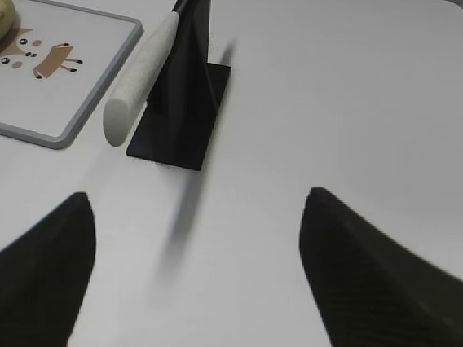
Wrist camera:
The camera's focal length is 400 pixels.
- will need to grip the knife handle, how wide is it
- Roughly 0.9 inches.
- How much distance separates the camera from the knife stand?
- It's 15.4 inches away.
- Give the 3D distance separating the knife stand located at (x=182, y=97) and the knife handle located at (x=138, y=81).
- ~4.9 inches
